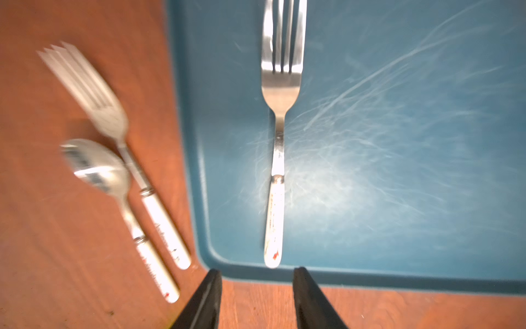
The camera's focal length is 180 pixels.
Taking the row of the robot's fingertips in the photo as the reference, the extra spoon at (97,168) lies above it.
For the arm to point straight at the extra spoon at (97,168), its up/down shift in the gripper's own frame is 0.9 inches up.
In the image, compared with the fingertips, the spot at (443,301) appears lower.
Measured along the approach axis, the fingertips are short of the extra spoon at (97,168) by 2.4 inches.
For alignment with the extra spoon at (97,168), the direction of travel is left.
